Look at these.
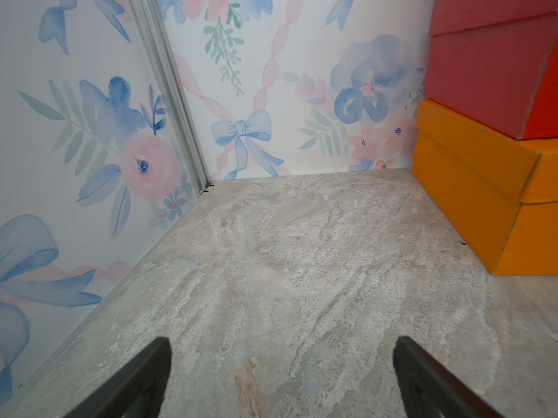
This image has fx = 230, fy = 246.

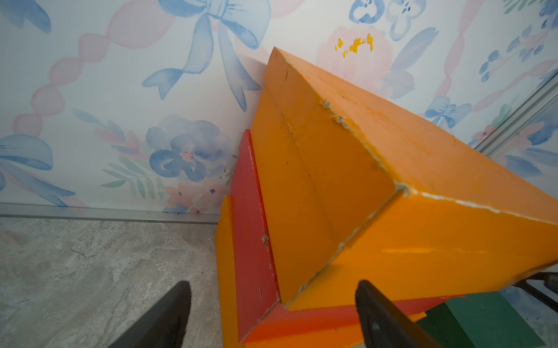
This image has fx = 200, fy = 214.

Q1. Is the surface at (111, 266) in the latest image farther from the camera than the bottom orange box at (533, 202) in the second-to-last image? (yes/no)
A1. Yes.

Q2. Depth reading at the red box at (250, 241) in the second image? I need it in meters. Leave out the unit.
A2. 0.219

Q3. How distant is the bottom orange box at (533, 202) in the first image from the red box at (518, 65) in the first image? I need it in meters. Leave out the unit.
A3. 0.102

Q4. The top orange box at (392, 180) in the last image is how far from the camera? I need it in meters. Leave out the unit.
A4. 0.079

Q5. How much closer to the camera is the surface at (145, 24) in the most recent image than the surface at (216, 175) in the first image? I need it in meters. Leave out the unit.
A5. 0.339

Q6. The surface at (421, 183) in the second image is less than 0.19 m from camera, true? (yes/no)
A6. Yes.

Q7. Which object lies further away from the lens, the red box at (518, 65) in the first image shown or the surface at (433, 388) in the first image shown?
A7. red box at (518, 65) in the first image shown

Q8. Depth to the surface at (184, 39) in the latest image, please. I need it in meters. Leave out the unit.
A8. 0.264

